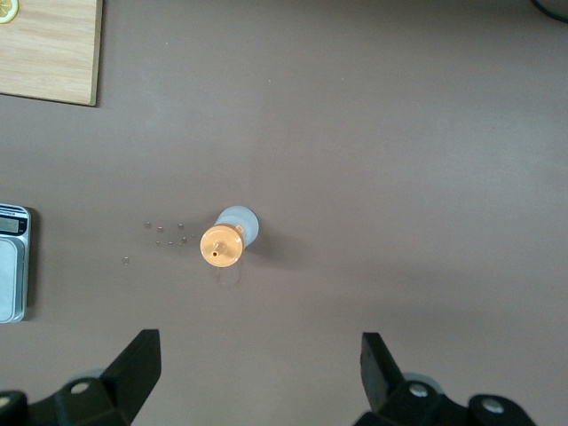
- Where in the image do you see the sauce bottle, and how far from the camera (in millimetres)?
= x=226, y=242, 426 millimeters
- Which is the more faraway one, the point at x=51, y=169 or the point at x=373, y=402?
= point at x=51, y=169
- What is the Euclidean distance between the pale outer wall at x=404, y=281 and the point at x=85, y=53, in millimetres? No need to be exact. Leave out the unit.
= Not found
- How far back from the lens is the point at x=422, y=87, in millimetres? No need to be exact. Leave out the unit.
= 555
